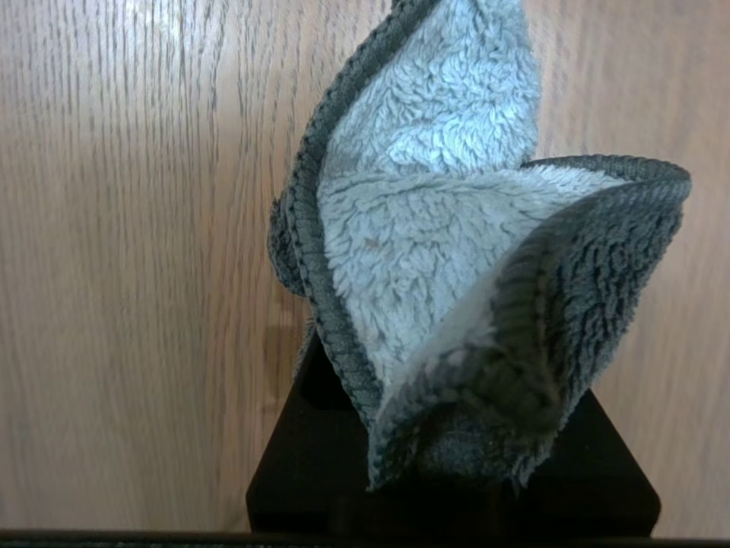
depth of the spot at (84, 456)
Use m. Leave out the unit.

0.355

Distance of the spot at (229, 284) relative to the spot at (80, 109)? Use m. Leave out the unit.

0.135

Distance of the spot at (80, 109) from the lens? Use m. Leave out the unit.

0.298

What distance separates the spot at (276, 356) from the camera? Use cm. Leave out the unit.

33.7

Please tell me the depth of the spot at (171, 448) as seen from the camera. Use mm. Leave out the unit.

356

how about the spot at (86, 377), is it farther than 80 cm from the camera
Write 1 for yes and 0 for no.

0

